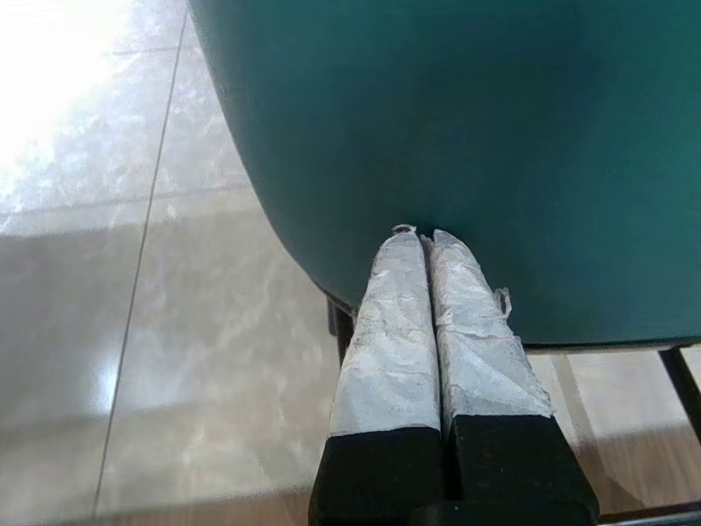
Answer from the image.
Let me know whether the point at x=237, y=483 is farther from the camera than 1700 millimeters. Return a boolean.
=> false
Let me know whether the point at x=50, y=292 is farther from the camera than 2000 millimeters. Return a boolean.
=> false
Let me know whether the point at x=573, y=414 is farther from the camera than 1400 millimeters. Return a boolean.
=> false
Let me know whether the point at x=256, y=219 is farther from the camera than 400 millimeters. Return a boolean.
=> true
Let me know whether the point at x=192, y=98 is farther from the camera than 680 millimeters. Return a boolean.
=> true
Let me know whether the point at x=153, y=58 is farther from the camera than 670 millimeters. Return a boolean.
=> true
